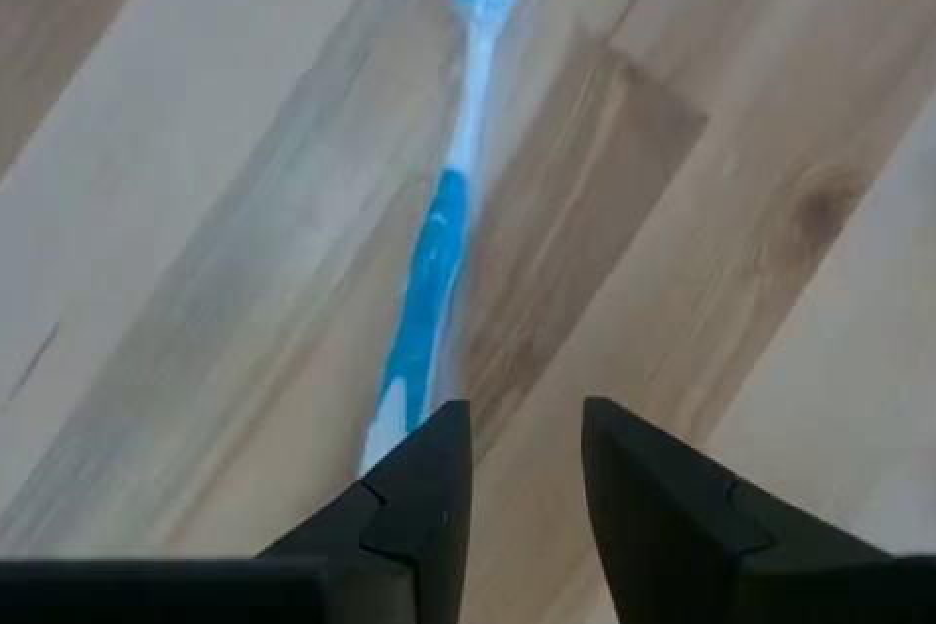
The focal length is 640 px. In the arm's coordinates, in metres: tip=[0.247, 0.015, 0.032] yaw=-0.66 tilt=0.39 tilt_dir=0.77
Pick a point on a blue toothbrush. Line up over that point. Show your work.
Blue toothbrush: pixel (427, 299)
Spot straight below the gripper: (507, 390)
Offset right in the picture ~ -0.019 m
Offset up in the picture ~ 0.022 m
Picture right, in the arm's axes = (cos(yaw), sin(yaw)) = (cos(-0.66), sin(-0.66)) = (0.790, -0.613)
Picture up, in the arm's axes = (-sin(yaw), cos(yaw)) = (0.613, 0.790)
Move = offset right * picture right + offset up * picture up = -0.019 * (0.790, -0.613) + 0.022 * (0.613, 0.790) = (-0.002, 0.029) m
Goal = tip + move = (0.247, 0.015) + (-0.002, 0.029) = (0.245, 0.044) m
Distance to move = sqrt((-0.002)**2 + 0.029**2) = 0.029 m
Lined up before moving (within 0.02 m)? 0.029 >= 0.02, so no
